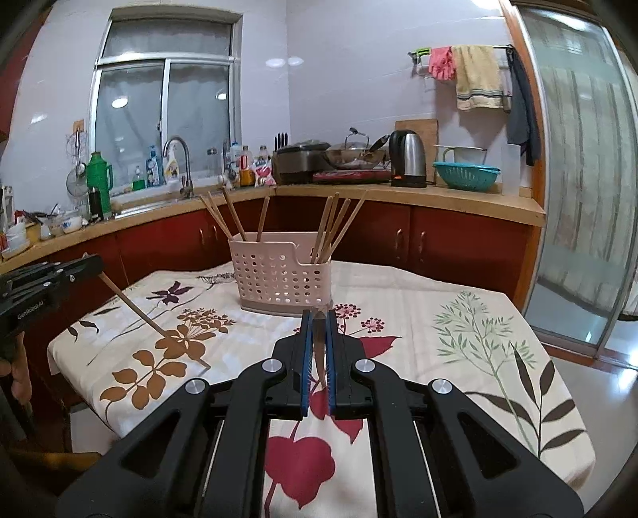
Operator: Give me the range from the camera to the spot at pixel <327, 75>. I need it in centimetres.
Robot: 138.7
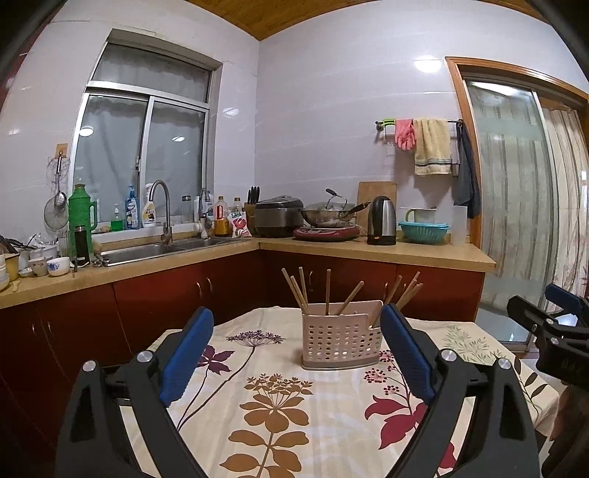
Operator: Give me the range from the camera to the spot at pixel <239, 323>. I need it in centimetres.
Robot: 72.2
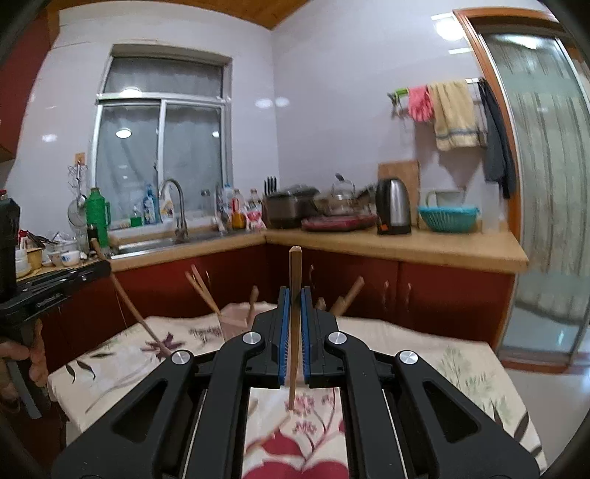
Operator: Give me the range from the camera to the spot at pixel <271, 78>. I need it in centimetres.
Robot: 177.6
